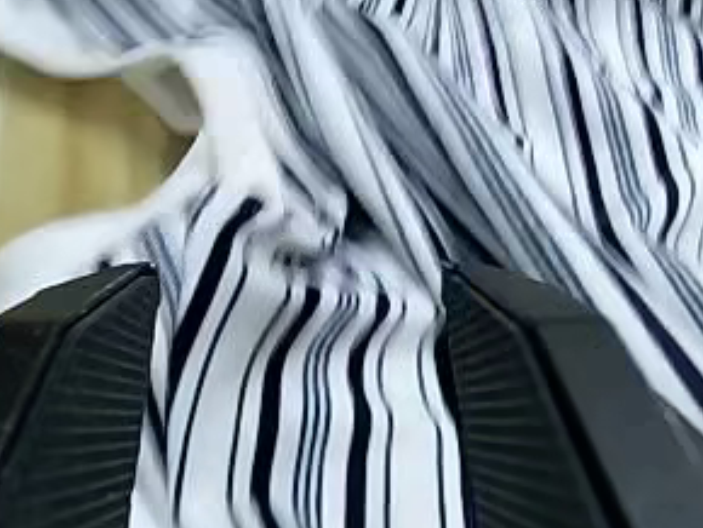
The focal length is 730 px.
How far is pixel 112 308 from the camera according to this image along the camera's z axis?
0.269 ft

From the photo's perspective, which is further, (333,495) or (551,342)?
(333,495)

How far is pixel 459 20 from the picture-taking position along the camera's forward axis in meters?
0.227

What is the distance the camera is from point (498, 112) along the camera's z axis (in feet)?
0.674

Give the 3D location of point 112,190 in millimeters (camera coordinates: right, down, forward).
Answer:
(-60, -18, 180)

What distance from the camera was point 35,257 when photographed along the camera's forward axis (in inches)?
6.34

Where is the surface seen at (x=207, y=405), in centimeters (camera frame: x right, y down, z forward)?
(-2.8, 2.8, 14.3)

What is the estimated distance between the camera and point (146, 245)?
0.526ft

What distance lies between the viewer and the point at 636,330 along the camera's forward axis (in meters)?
0.167

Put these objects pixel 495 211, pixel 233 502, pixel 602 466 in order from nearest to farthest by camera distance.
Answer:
pixel 602 466, pixel 233 502, pixel 495 211

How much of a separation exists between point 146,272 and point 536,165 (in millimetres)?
129

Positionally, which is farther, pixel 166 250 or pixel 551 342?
pixel 166 250

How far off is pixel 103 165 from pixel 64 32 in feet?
0.150

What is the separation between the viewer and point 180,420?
141mm

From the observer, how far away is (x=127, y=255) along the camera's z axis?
0.159 metres

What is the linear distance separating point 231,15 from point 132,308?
0.140m

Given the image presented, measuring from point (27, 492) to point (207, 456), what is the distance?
78mm

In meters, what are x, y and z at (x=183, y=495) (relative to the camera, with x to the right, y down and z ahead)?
(-0.031, 0.042, 0.133)

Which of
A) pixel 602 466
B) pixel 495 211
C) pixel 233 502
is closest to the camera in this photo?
pixel 602 466

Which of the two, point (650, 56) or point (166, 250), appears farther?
point (650, 56)

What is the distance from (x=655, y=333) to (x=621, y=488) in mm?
120

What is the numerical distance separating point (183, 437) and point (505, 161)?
4.06 inches

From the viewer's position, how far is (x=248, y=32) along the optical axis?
7.99 inches
